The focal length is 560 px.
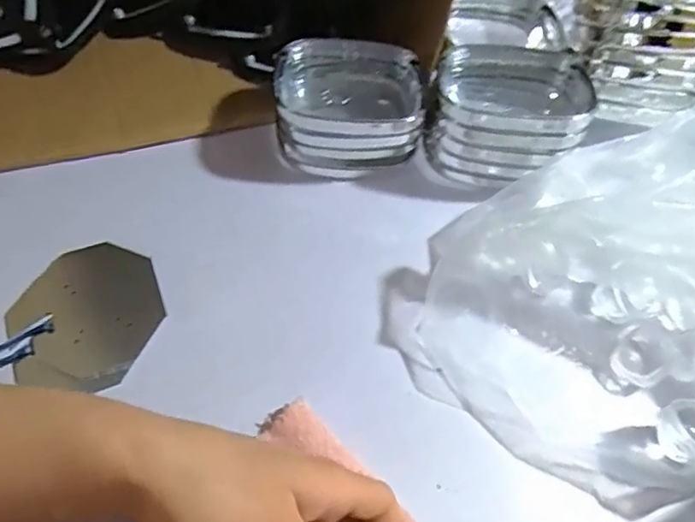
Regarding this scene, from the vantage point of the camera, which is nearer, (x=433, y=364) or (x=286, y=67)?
(x=433, y=364)

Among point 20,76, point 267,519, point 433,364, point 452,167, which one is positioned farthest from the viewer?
point 20,76

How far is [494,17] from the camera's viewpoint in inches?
22.38

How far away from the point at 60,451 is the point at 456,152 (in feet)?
1.073

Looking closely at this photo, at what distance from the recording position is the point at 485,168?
44.5 cm

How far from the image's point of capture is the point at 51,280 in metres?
0.391

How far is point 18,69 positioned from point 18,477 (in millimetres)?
387

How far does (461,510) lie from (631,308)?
27.7 centimetres

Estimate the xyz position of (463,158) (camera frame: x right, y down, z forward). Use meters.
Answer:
(0.092, -0.080, 0.436)

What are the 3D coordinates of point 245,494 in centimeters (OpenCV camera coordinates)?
(-4.2, 9.7, 23.6)

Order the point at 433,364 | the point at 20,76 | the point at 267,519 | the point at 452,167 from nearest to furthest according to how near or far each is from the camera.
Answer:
1. the point at 267,519
2. the point at 433,364
3. the point at 452,167
4. the point at 20,76

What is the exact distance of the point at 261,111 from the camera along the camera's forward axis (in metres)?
0.484

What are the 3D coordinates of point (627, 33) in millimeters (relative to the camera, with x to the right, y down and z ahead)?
(236, -191, 461)

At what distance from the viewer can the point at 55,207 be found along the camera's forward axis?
0.492 m

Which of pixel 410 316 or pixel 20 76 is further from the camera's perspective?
pixel 20 76

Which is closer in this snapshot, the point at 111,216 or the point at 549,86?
the point at 549,86

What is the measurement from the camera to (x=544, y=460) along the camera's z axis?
0.336 m

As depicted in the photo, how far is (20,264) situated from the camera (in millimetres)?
527

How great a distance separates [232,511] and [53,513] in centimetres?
8.4

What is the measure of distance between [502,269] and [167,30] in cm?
38.8

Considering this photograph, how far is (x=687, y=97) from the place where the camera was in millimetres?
469

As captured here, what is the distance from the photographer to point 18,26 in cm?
48.0

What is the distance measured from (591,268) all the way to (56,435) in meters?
0.344
